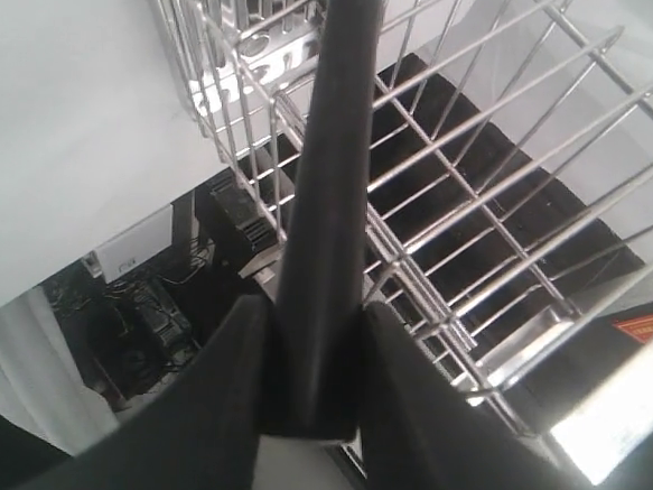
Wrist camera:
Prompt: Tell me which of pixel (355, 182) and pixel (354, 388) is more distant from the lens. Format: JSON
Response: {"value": "pixel (355, 182)"}

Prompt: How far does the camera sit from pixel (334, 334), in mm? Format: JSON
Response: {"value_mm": 100}

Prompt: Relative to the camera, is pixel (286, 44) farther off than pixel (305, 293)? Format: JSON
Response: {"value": true}

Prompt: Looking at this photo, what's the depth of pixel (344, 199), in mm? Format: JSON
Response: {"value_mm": 116}

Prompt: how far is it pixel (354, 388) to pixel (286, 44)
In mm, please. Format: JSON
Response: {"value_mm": 285}

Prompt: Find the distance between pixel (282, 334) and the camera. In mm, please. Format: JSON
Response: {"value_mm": 102}

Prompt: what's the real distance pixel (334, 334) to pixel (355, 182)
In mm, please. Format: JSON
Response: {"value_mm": 36}

